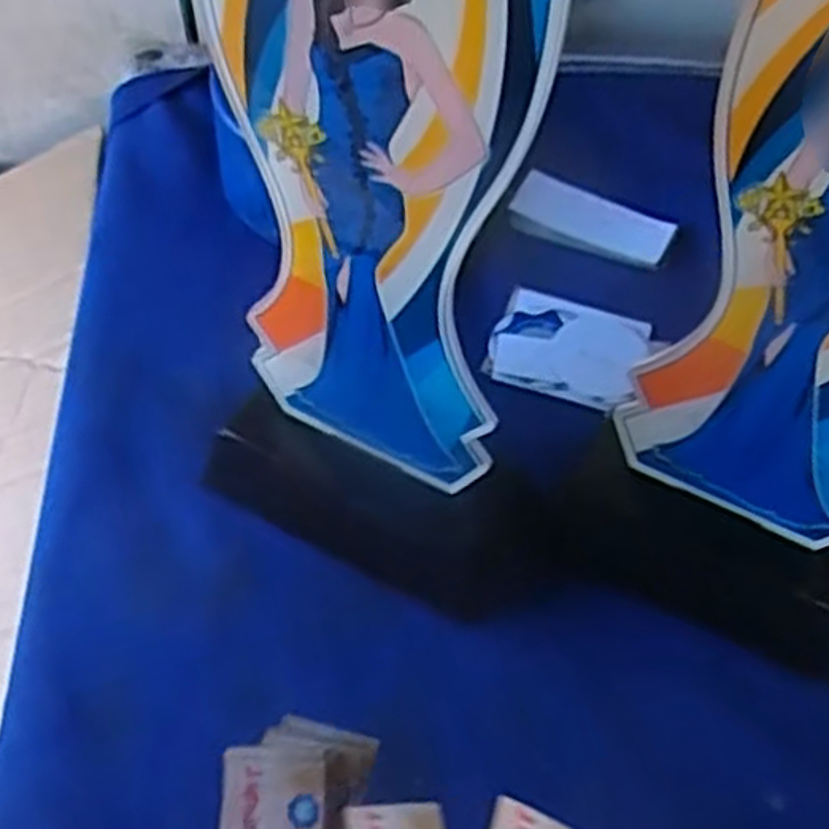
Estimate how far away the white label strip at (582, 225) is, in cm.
53.5
